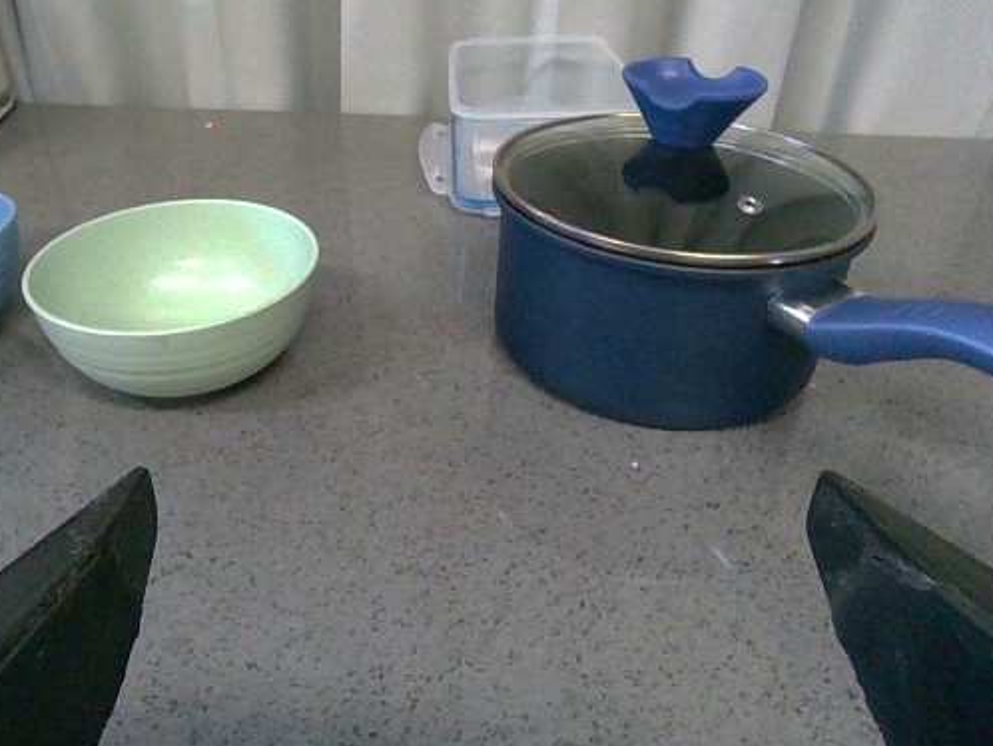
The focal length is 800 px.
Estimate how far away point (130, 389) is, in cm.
34.3
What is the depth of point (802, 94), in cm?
71.7
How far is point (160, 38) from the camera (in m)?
0.75
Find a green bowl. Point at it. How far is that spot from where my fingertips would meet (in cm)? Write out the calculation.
Where the fingertips would meet: at (463, 491), depth: about 10.0 cm
Green bowl: at (176, 298), depth: about 42.5 cm
Forward = object depth - fingertip depth = 42.5 - 10.0 = 32.5 cm
Right of the fingertips: about -12.8 cm
Down from the fingertips: about -3.0 cm
Distance = sqrt(forward^2 + right^2 + down^2) = sqrt(32.5^2 + (-12.8)^2 + (-3.0)^2) = 35.1 cm
